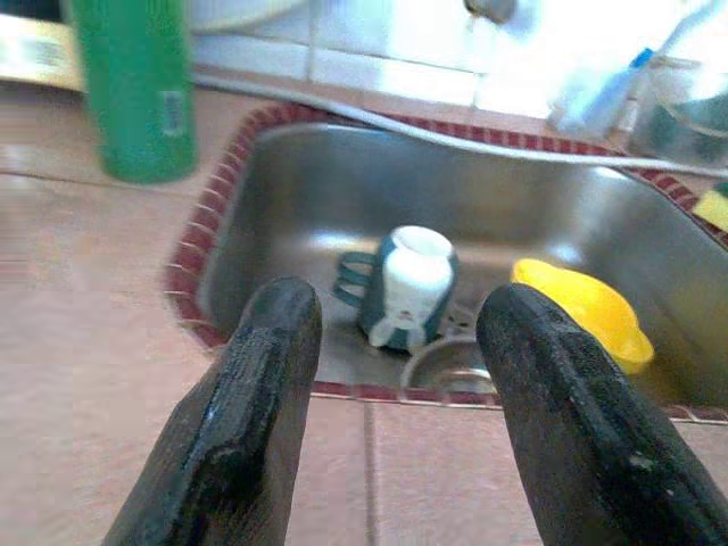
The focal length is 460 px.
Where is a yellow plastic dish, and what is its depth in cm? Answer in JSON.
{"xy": [597, 307], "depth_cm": 43.5}
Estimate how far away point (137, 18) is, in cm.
22.9
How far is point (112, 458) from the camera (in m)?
0.151
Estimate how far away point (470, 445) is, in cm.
17.8
